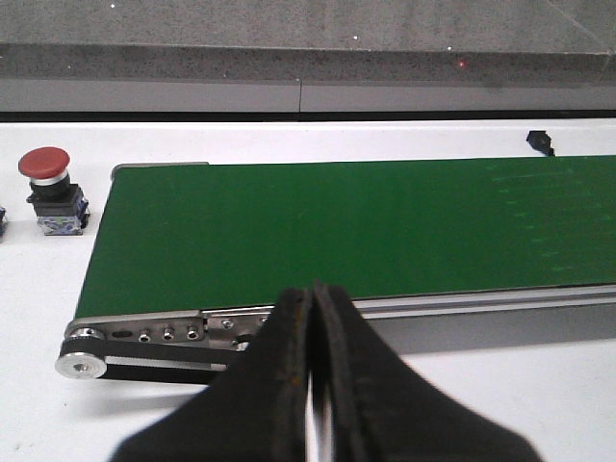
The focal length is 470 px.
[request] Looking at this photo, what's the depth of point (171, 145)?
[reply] 0.54 m
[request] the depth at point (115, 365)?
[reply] 0.29 m
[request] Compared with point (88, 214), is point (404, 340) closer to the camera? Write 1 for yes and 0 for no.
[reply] 1
